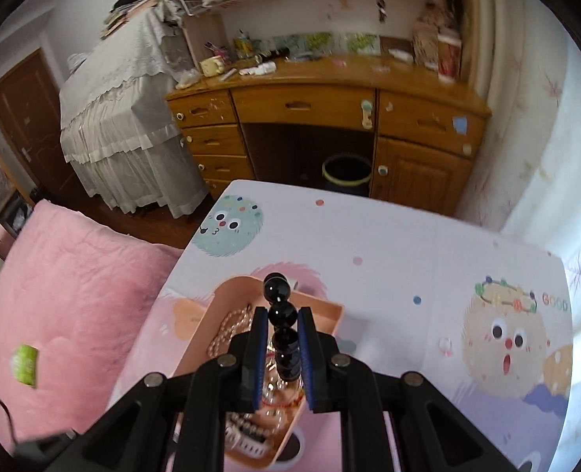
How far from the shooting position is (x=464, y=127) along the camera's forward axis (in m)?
0.499

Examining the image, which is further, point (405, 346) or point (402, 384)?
point (405, 346)

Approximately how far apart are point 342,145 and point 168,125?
856 mm

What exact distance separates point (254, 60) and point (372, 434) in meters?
1.218

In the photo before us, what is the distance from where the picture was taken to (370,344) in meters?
0.227

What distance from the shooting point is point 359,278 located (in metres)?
0.277

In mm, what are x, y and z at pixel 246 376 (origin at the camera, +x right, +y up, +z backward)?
(-15, -48, -72)

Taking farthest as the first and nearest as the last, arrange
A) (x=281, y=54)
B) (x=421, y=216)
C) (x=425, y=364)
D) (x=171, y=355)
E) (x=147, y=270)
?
1. (x=281, y=54)
2. (x=147, y=270)
3. (x=421, y=216)
4. (x=171, y=355)
5. (x=425, y=364)

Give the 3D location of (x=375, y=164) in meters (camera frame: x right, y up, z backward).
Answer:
(0.284, 0.241, -0.749)

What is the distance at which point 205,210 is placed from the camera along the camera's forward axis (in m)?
1.314

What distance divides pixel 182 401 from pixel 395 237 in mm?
307

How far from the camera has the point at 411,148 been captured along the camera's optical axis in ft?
2.104

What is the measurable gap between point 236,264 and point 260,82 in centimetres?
62.8

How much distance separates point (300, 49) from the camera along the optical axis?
3.028 ft

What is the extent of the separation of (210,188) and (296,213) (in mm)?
985

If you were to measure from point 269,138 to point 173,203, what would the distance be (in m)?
0.622

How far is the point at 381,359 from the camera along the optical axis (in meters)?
0.214

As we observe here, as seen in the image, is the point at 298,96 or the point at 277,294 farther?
the point at 298,96

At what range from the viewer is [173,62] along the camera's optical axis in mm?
808

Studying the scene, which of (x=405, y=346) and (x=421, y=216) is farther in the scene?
(x=421, y=216)

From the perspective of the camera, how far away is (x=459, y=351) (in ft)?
0.650

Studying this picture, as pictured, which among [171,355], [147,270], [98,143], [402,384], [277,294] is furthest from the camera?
[98,143]

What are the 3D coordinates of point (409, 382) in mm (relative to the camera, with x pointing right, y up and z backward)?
(41, -49, -63)
